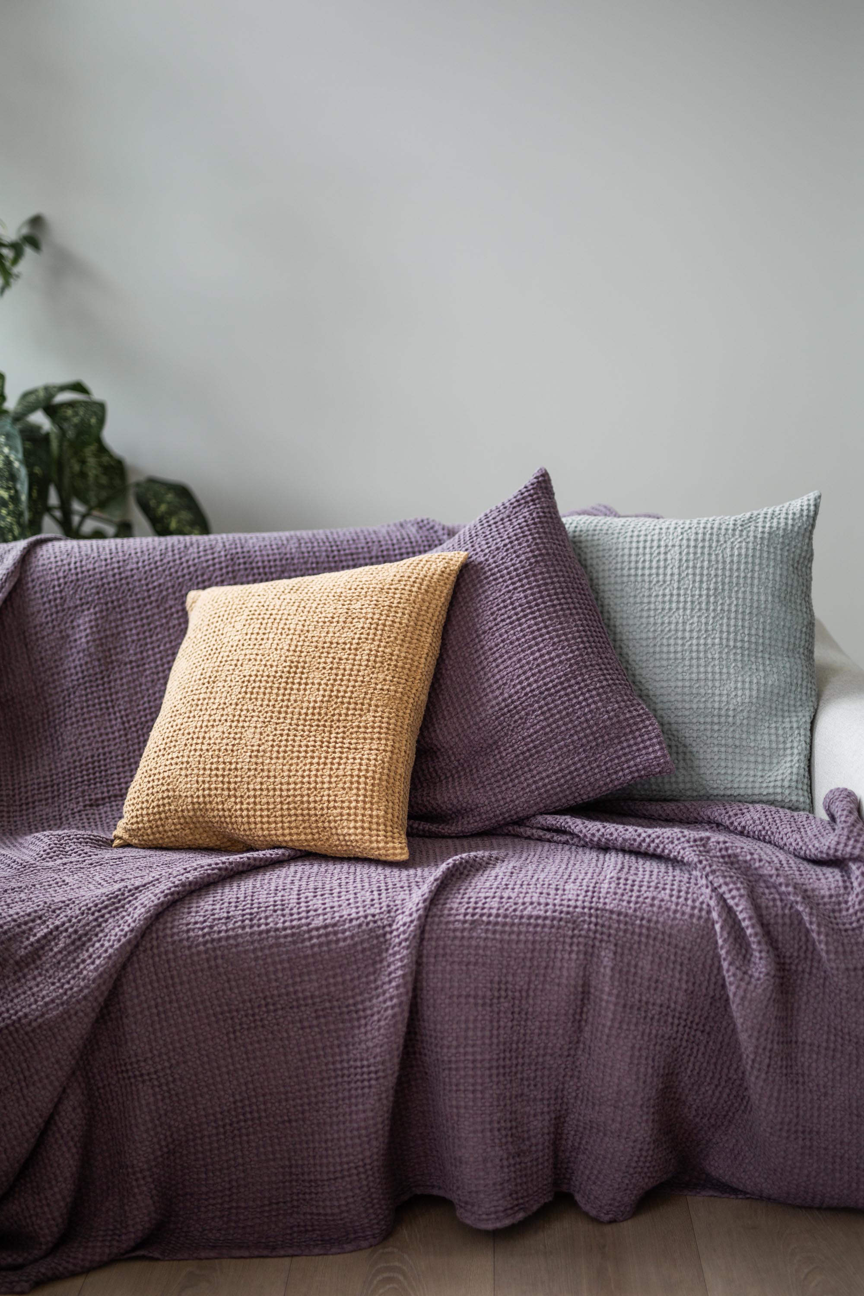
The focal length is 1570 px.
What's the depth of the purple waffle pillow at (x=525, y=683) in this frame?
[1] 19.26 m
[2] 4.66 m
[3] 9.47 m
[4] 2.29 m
4
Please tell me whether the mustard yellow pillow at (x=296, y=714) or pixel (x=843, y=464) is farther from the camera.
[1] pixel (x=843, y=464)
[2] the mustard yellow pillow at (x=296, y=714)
1
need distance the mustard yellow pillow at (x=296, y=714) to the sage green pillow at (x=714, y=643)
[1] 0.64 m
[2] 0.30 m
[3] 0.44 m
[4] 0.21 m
1
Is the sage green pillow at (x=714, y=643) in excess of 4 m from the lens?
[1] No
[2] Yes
1
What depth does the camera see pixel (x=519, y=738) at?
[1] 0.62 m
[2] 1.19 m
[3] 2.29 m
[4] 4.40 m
3
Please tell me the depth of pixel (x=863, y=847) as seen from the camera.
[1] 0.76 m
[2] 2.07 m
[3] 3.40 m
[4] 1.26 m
2
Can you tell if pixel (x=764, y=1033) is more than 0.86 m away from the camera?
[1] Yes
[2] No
1
